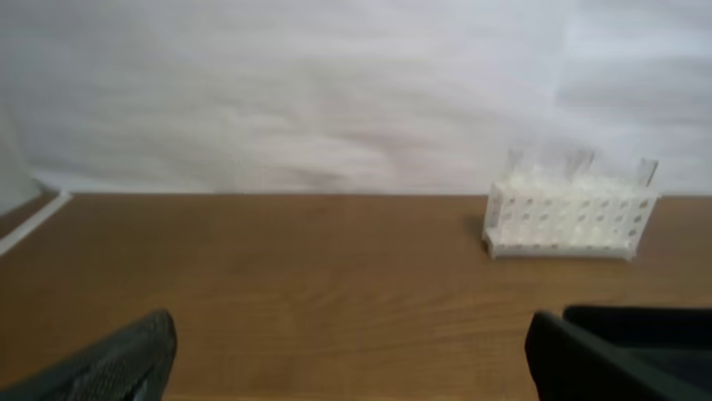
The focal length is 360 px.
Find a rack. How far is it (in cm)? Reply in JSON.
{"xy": [570, 217], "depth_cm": 43.4}
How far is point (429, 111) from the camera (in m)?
0.568
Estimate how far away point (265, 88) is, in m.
0.562
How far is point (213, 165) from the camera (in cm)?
62.5
